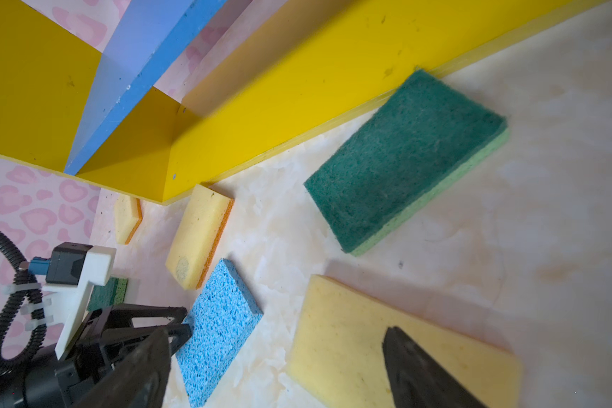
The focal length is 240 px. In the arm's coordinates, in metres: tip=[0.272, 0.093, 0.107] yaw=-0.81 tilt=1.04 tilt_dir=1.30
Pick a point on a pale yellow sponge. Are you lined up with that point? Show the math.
Pale yellow sponge: at (335, 361)
Spot straight below the gripper: (354, 328)
Error right in the image ~ -0.015 m
Error up in the image ~ -0.019 m
Image right, in the arm's axes = (cos(yaw), sin(yaw)) = (cos(-0.81), sin(-0.81)) = (0.689, -0.724)
Image up, in the arm's axes = (-sin(yaw), cos(yaw)) = (0.724, 0.689)
Move = error right * image right + error up * image up = -0.015 * (0.689, -0.724) + (-0.019) * (0.724, 0.689) = (-0.024, -0.002) m
New position = tip + move = (0.272, 0.093) + (-0.024, -0.002) = (0.248, 0.091) m
Length of the move = sqrt((-0.024)**2 + (-0.002)**2) = 0.024 m
Lined up (within 0.02 m)? 0.024 >= 0.02, so no
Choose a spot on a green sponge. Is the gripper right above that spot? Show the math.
Green sponge: at (429, 133)
Spot straight below the gripper: (354, 328)
Error right in the image ~ 0.062 m
Error up in the image ~ 0.108 m
Image right, in the arm's axes = (cos(yaw), sin(yaw)) = (cos(-0.81), sin(-0.81)) = (0.689, -0.724)
Image up, in the arm's axes = (-sin(yaw), cos(yaw)) = (0.724, 0.689)
Move = error right * image right + error up * image up = 0.062 * (0.689, -0.724) + 0.108 * (0.724, 0.689) = (0.121, 0.030) m
New position = tip + move = (0.272, 0.093) + (0.121, 0.030) = (0.393, 0.123) m
Length of the move = sqrt(0.121**2 + 0.030**2) = 0.125 m
Lined up (within 0.02 m)? 0.125 >= 0.02, so no
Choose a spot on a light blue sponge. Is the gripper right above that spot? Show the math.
Light blue sponge: at (225, 316)
Spot straight below the gripper: (354, 328)
Error right in the image ~ -0.137 m
Error up in the image ~ 0.003 m
Image right, in the arm's axes = (cos(yaw), sin(yaw)) = (cos(-0.81), sin(-0.81)) = (0.689, -0.724)
Image up, in the arm's axes = (-sin(yaw), cos(yaw)) = (0.724, 0.689)
Move = error right * image right + error up * image up = -0.137 * (0.689, -0.724) + 0.003 * (0.724, 0.689) = (-0.092, 0.101) m
New position = tip + move = (0.272, 0.093) + (-0.092, 0.101) = (0.180, 0.194) m
Length of the move = sqrt((-0.092)**2 + 0.101**2) = 0.137 m
Lined up (within 0.02 m)? 0.137 >= 0.02, so no
